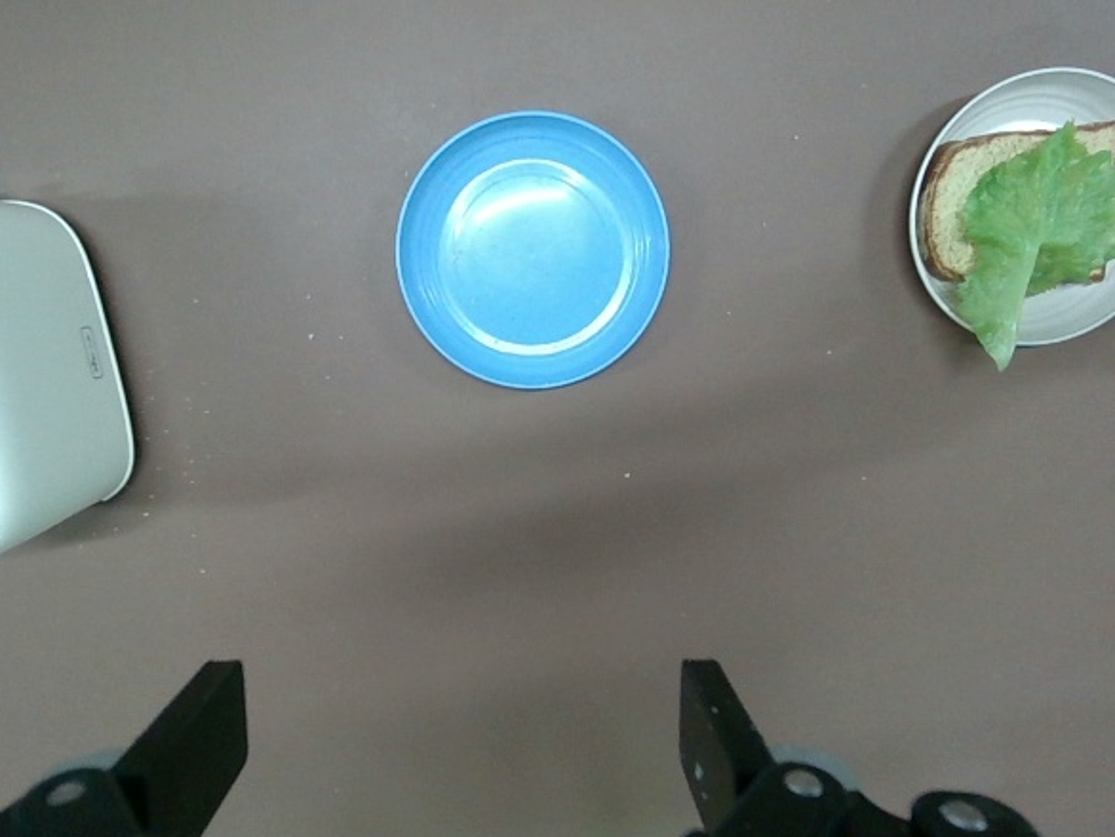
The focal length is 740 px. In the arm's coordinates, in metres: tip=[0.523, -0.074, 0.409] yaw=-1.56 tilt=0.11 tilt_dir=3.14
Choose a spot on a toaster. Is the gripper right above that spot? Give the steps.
Toaster: at (14, 415)
Spot straight below the gripper: (499, 371)
Offset right in the picture: about -0.287 m
Offset up in the picture: about 0.001 m
Picture right, in the arm's axes = (cos(yaw), sin(yaw)) = (cos(-1.56), sin(-1.56)) = (0.011, -1.000)
Picture up, in the arm's axes = (-sin(yaw), cos(yaw)) = (1.000, 0.011)
Move = offset right * picture right + offset up * picture up = -0.287 * (0.011, -1.000) + 0.001 * (1.000, 0.011) = (-0.002, 0.287) m
New position = tip + move = (0.523, -0.074) + (-0.002, 0.287) = (0.521, 0.213) m
Length of the move = sqrt((-0.002)^2 + 0.287^2) = 0.287 m
Lined up (within 0.02 m)? 0.287 >= 0.02, so no
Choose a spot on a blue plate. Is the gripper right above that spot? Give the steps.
Blue plate: at (533, 246)
Spot straight below the gripper: (499, 371)
Offset right in the picture: about 0.027 m
Offset up in the picture: about 0.094 m
Picture right, in the arm's axes = (cos(yaw), sin(yaw)) = (cos(-1.56), sin(-1.56)) = (0.011, -1.000)
Picture up, in the arm's axes = (-sin(yaw), cos(yaw)) = (1.000, 0.011)
Move = offset right * picture right + offset up * picture up = 0.027 * (0.011, -1.000) + 0.094 * (1.000, 0.011) = (0.094, -0.026) m
New position = tip + move = (0.523, -0.074) + (0.094, -0.026) = (0.617, -0.100) m
Length of the move = sqrt(0.094^2 + (-0.026)^2) = 0.098 m
Lined up (within 0.02 m)? 0.098 >= 0.02, so no
